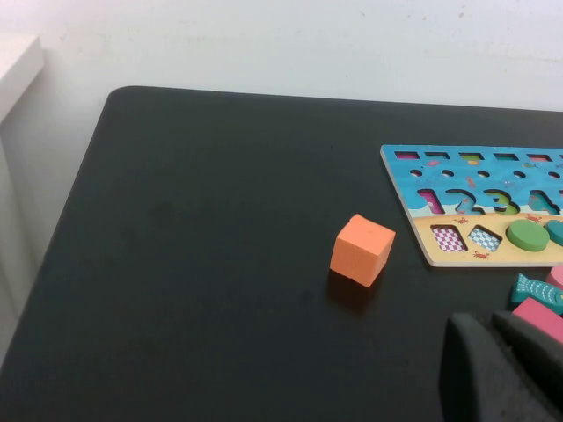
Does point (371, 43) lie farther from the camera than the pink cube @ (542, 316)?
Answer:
yes
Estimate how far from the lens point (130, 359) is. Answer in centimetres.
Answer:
32.5
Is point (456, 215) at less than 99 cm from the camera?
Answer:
yes
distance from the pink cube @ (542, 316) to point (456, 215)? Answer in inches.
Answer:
5.6
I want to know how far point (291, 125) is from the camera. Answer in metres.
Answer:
0.590
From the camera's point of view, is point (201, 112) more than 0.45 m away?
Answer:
yes
